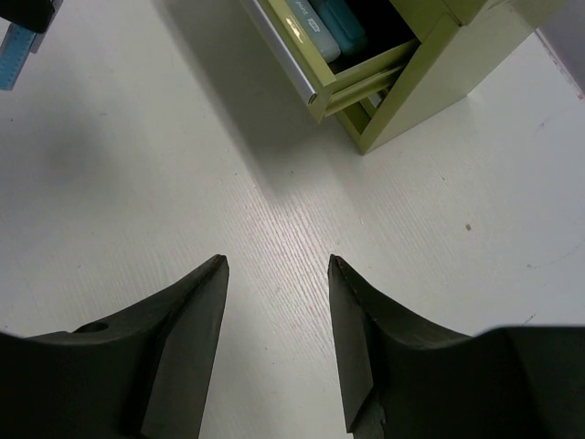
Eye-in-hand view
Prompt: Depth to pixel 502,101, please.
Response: Close to 40.2 centimetres.

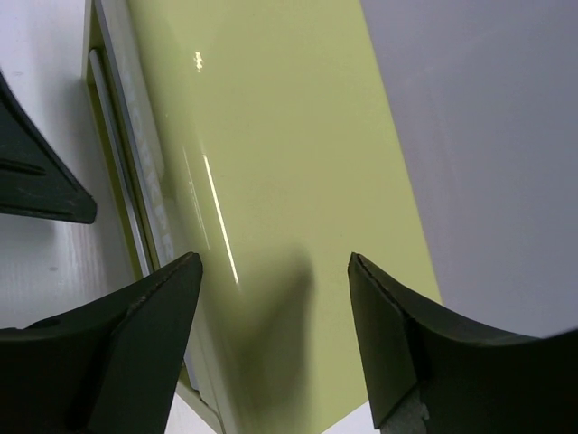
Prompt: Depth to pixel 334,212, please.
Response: Close to 18.5 centimetres.

